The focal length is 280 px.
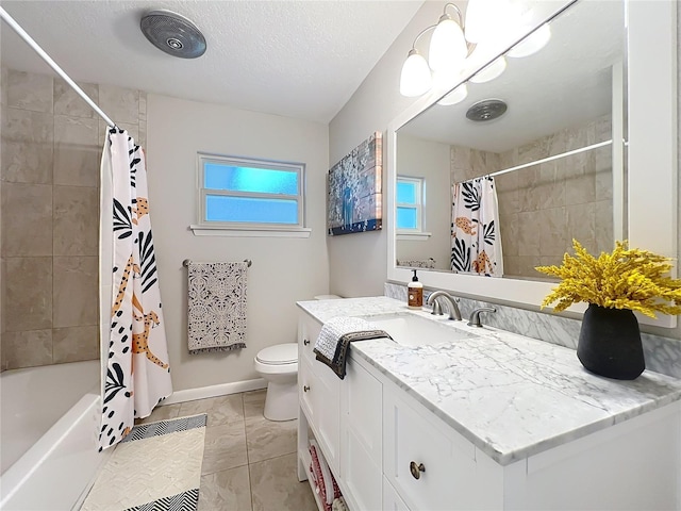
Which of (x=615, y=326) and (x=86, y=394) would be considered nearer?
(x=615, y=326)

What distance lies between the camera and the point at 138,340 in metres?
1.79

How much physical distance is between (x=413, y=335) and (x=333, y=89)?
181 cm

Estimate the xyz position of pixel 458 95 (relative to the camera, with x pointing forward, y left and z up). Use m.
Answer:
(1.19, -0.50, 0.67)

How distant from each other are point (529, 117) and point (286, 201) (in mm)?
1938

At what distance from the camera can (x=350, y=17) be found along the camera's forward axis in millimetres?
1437

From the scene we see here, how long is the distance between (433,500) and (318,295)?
6.81 ft

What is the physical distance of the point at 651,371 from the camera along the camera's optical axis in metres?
0.63

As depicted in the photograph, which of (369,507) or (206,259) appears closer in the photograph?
(369,507)

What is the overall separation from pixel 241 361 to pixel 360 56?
236 centimetres

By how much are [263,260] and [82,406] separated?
4.49 ft

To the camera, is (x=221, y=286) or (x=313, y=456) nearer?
(x=313, y=456)

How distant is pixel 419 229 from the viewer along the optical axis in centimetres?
143

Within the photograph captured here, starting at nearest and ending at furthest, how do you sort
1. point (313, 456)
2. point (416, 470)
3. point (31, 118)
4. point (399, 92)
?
1. point (416, 470)
2. point (313, 456)
3. point (399, 92)
4. point (31, 118)

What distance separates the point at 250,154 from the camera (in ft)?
7.69

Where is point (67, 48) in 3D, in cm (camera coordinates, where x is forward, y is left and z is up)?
(162, 157, 119)

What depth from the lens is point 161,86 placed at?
1999 mm

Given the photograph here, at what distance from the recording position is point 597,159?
0.76 m

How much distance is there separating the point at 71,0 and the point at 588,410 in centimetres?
238

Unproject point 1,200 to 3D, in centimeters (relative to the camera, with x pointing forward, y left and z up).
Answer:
(174, 209, 34)

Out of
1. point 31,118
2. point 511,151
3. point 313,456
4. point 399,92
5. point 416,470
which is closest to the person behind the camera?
point 416,470

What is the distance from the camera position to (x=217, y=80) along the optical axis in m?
1.93

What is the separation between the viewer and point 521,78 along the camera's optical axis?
96cm
